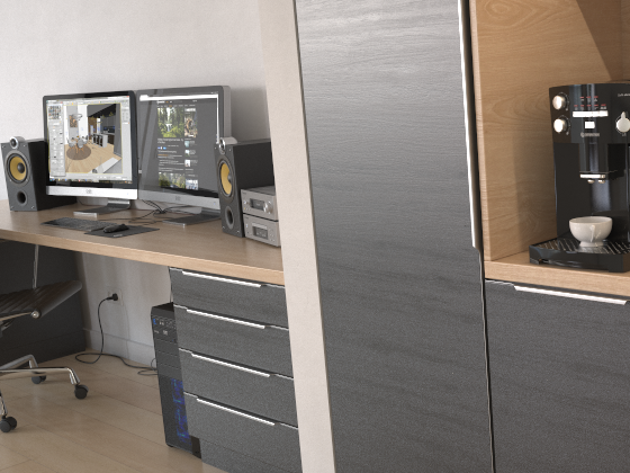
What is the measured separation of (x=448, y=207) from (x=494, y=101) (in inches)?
11.0

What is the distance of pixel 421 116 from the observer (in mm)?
2391

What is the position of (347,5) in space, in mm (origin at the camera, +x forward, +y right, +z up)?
(2522, 82, 583)

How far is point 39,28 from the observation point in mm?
5067

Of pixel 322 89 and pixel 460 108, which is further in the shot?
pixel 322 89

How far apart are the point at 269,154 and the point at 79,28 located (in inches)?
65.0

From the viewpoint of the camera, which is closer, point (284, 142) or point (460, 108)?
point (460, 108)

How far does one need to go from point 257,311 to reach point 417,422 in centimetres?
69

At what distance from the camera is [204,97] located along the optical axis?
3850 millimetres

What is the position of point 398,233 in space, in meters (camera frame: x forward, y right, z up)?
(2.52, 0.21, 0.01)

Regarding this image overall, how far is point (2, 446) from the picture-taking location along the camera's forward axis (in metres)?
3.91

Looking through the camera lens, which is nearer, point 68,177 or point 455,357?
point 455,357

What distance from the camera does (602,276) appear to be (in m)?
2.07

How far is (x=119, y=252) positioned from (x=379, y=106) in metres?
1.47

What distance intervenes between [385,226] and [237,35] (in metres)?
1.58

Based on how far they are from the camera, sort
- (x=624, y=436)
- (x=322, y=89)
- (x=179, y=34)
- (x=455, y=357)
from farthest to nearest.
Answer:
(x=179, y=34), (x=322, y=89), (x=455, y=357), (x=624, y=436)

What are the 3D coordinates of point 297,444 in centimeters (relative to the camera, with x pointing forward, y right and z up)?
(301, -5, -62)

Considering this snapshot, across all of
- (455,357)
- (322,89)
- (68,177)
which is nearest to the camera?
(455,357)

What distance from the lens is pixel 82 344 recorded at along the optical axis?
204 inches

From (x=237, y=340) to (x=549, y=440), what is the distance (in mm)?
1199

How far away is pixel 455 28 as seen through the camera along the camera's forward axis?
2.26m

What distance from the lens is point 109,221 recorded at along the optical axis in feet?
14.2

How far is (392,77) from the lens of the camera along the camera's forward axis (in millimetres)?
2444
